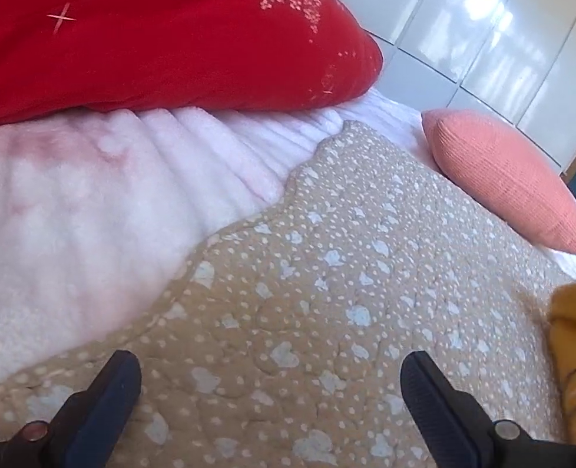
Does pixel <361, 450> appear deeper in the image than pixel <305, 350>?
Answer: No.
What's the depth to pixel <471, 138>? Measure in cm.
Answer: 55.1 centimetres.
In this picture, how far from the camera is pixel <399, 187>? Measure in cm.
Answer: 44.4 centimetres.
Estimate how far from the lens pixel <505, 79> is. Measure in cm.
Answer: 173.9 centimetres.
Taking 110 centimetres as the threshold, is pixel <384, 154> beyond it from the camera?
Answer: No.
